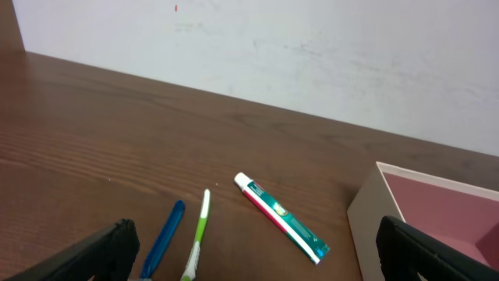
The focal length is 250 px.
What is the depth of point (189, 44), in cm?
55.5
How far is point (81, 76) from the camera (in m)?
0.538
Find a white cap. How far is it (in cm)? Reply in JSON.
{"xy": [242, 179], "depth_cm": 34.2}
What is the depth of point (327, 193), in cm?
38.5
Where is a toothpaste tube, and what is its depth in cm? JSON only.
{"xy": [310, 244], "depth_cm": 28.5}
